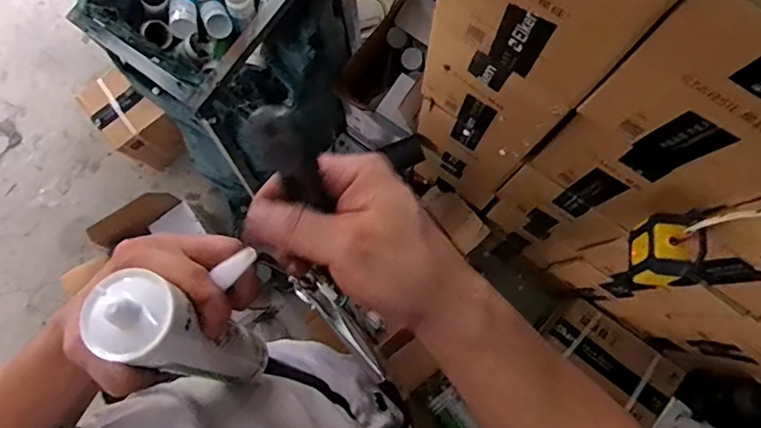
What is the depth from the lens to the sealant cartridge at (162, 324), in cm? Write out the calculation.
Opposite edges: (79, 314), (267, 351)
Real size across the line of sight ≈ 13.3 cm
Size in the image = √((267 - 79)² + (351 - 314)²) = 192 px
Focal length ≈ 510 px
Distance = focal length · real size / size in the image = 510 · 13.3 / 192 = 35.3 cm
